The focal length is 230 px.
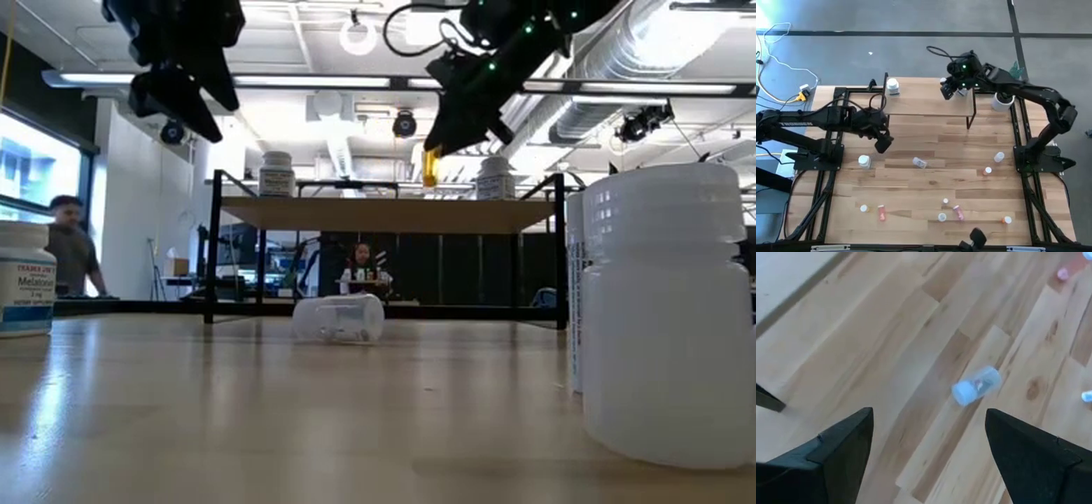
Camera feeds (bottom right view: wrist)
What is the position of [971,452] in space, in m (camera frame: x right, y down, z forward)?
(0.065, 0.101, 0.309)

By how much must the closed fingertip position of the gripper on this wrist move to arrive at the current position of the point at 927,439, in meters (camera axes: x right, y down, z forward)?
(-0.001, 0.060, 0.188)

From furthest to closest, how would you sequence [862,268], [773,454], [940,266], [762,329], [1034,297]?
[1034,297]
[940,266]
[862,268]
[773,454]
[762,329]

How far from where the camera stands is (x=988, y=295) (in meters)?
0.383

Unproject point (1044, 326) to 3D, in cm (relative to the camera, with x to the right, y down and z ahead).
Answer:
(20.6, -8.9, 39.9)

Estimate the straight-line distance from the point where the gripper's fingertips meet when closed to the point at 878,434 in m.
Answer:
0.191

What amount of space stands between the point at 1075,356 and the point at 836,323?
15.51 inches

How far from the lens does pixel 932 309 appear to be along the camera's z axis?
349 mm

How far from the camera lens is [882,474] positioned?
0.273m

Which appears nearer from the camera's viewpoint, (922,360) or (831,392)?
(831,392)

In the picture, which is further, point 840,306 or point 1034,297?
point 1034,297

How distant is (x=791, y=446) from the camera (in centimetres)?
25.3

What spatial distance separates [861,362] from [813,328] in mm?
77

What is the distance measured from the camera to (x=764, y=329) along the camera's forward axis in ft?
0.470

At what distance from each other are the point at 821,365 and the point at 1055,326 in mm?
389

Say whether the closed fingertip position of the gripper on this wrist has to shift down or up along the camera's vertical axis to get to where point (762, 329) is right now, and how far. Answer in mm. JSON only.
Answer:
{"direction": "up", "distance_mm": 52}

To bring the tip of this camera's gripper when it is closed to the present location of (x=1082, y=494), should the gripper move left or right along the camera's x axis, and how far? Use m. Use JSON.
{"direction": "right", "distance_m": 0.034}

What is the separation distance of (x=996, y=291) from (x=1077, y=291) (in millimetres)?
178

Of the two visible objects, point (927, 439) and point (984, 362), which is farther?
point (984, 362)

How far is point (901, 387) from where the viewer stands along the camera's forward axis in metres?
0.305

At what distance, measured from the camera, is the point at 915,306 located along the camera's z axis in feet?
1.122

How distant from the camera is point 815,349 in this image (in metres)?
0.287

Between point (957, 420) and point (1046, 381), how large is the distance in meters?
0.169

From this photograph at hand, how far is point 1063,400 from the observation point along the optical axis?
0.371m

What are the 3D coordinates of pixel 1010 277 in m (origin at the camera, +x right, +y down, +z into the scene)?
(0.154, -0.179, 0.408)

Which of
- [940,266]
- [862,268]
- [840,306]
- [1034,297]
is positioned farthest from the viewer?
[1034,297]

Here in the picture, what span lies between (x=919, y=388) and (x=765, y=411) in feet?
0.622
